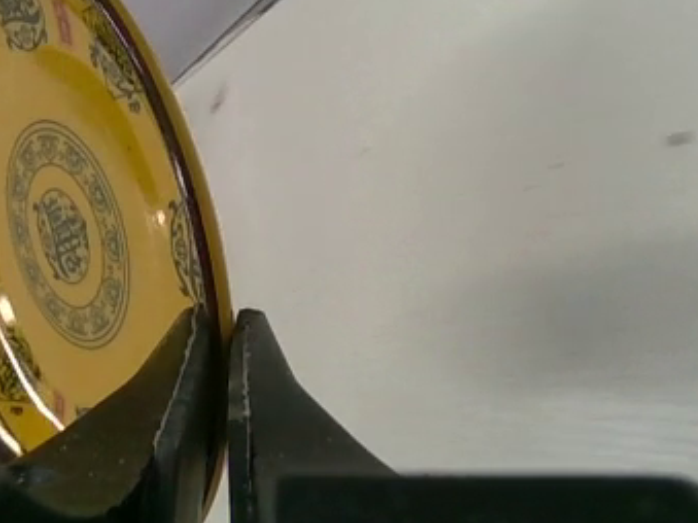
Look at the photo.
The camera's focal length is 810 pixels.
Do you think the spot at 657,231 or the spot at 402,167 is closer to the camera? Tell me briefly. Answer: The spot at 657,231 is closest.
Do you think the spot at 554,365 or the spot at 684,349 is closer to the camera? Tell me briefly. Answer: The spot at 684,349 is closest.
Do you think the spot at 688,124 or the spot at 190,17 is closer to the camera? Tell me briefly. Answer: The spot at 688,124 is closest.
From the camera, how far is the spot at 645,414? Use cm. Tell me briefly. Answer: 28.3 cm, roughly.
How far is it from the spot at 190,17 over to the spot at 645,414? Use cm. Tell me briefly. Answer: Around 61.3 cm.
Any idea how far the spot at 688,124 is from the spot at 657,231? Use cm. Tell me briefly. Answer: Approximately 3.9 cm.
